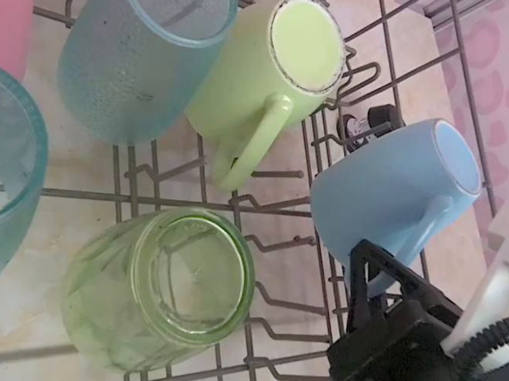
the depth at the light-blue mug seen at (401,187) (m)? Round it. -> It's roughly 0.35 m from the lens.
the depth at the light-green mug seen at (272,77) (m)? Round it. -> It's roughly 0.30 m from the lens.
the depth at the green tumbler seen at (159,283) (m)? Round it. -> It's roughly 0.23 m from the lens.
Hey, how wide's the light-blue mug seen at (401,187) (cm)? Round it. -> Around 8 cm across.
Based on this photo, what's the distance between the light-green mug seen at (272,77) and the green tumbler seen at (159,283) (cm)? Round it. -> About 13 cm apart.
